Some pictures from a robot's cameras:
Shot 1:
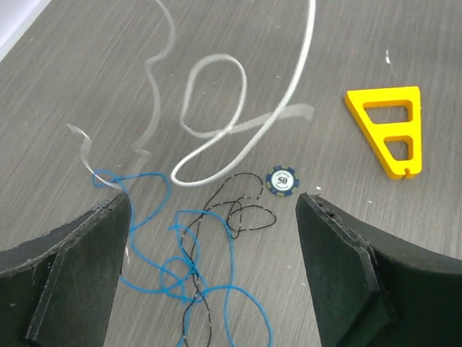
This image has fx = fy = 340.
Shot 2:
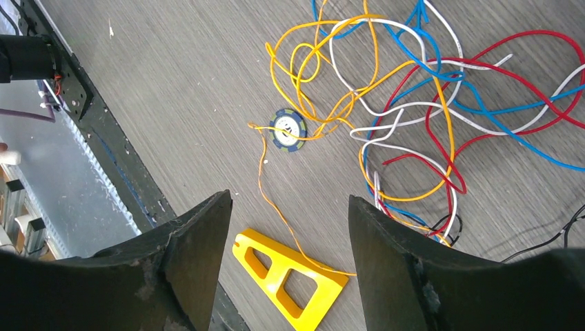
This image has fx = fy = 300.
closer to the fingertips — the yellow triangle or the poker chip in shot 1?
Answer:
poker chip
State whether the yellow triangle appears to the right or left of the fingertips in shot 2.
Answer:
right
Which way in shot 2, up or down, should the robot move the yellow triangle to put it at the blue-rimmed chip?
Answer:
up
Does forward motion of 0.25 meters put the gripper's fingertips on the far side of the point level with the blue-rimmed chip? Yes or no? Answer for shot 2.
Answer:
yes
